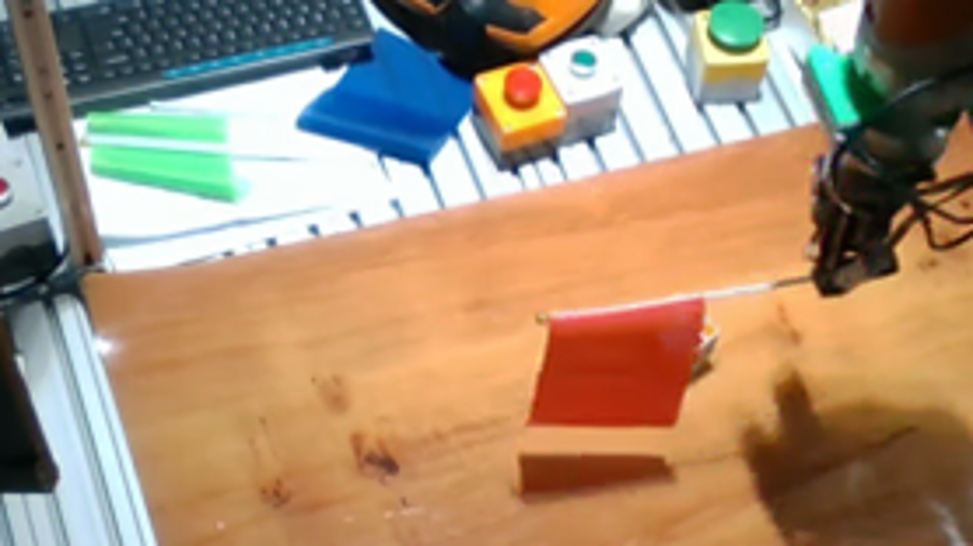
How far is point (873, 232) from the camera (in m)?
1.264
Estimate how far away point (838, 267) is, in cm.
132.9
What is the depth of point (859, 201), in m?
1.243
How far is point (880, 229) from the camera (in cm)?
126.7
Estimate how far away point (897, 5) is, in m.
1.070
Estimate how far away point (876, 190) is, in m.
1.229
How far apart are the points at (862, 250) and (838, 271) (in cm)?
2.8
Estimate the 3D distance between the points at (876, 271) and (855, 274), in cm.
2.9
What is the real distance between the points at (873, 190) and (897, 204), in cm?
2.9
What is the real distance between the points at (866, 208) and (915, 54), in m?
0.169
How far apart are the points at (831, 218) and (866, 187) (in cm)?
8.6
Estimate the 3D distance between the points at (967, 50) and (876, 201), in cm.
17.3
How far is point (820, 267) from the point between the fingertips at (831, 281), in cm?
1.8
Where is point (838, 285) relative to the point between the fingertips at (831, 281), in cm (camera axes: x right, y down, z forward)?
0.0, 0.7, -2.9
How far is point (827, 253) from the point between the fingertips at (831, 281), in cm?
3.3
